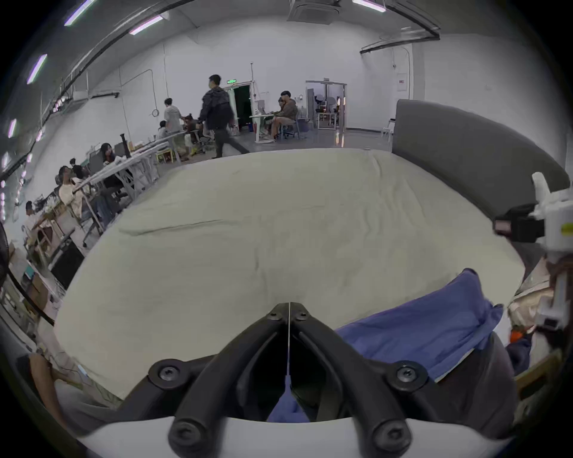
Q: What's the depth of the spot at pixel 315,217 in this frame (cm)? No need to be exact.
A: 52 cm
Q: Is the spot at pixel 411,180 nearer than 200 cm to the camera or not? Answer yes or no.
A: yes
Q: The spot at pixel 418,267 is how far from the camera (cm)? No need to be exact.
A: 34 cm
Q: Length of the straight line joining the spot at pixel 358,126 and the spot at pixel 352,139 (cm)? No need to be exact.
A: 272 cm
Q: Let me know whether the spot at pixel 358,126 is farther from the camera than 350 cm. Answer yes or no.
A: yes
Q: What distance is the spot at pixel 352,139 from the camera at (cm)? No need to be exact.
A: 457 cm
